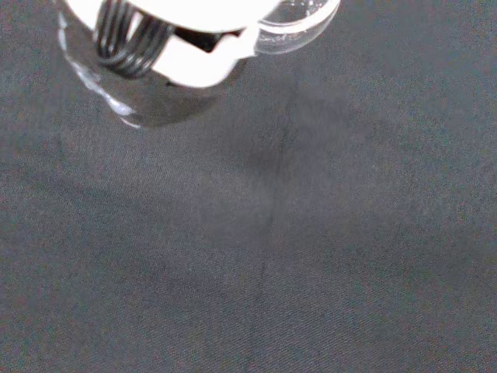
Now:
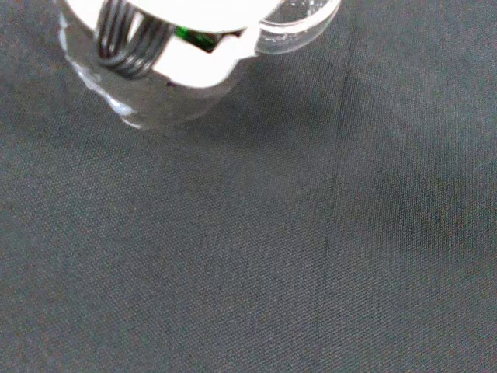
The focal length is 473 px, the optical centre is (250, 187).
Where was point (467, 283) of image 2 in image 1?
[374, 300]
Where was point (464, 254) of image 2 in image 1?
[373, 277]
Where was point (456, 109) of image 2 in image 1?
[373, 162]
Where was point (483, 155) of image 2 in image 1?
[393, 199]
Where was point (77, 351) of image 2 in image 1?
[66, 348]
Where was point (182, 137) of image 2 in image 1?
[152, 185]
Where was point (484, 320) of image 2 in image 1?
[386, 329]
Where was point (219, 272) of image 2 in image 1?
[177, 290]
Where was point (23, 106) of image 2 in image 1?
[29, 161]
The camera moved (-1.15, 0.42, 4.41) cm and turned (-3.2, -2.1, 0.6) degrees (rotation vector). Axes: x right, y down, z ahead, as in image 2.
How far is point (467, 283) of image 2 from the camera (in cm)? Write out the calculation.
Match in image 1: (374, 300)
Lens distortion: small
With the camera's turn undone = (374, 300) rotated by (3.2, 2.1, -0.6) degrees = (392, 272)
Parallax in x = 392 - 467 = -75 px
Pixels from centre = 392 - 250 = 142 px
Depth = (focal length * move right - pixels from centre * move ahead) / parallax = (473 * (-1.15) - 142 * 4.41) / (-75) = (-543.95 - 626.22) / (-75) = -1170.17 / (-75) = 15.6 cm
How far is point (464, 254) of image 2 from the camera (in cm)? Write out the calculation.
Match in image 1: (373, 277)
Lens distortion: small
With the camera's turn undone = (373, 277) rotated by (3.2, 2.1, -0.6) degrees = (391, 249)
Parallax in x = 391 - 464 = -73 px
Pixels from centre = 391 - 250 = 141 px
Depth = (focal length * move right - pixels from centre * move ahead) / parallax = (473 * (-1.15) - 141 * 4.41) / (-73) = (-543.95 - 621.81) / (-73) = -1165.76 / (-73) = 16.0 cm
